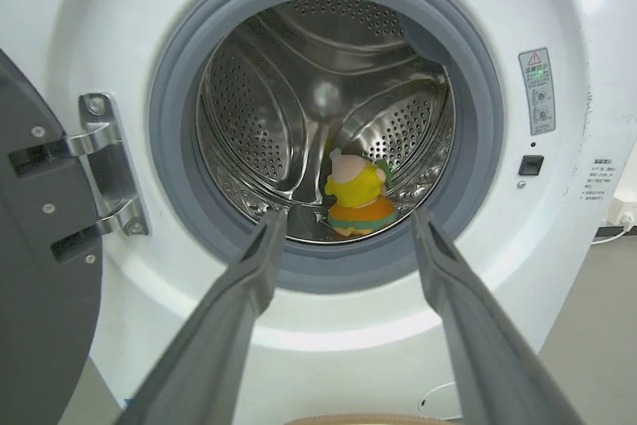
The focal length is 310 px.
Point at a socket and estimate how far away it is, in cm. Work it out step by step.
Pixel: (627, 203)
Edge pixels: (620, 224), (631, 192)
Size in pixels = sqrt((631 - 620)**2 + (224 - 192)**2) = 34 px
Actual size ~ 11.3 cm
Distance = focal length * actual size / size in pixels = 310 * 11.3 / 34 = 103.0 cm
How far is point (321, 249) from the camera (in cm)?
43.9
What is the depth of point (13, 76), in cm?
19.7
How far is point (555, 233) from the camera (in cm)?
34.6
